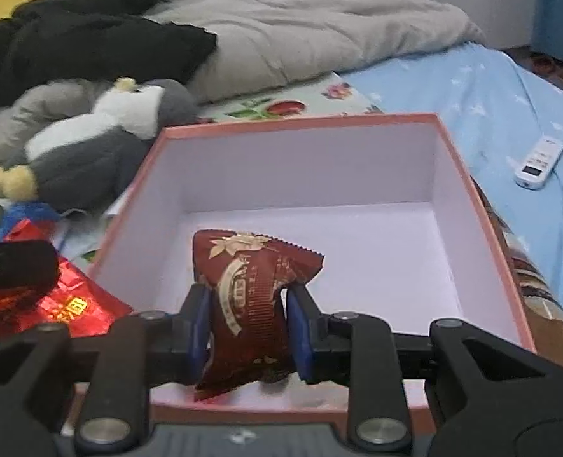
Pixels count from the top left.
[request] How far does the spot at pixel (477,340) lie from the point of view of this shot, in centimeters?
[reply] 8.6
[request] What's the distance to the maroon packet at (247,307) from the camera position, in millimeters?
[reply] 140
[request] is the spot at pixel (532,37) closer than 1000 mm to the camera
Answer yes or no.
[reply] No.
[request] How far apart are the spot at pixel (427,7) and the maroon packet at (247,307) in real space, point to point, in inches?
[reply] 42.9
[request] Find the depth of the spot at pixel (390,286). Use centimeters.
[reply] 45.7
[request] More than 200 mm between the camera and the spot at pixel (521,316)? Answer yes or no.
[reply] Yes.
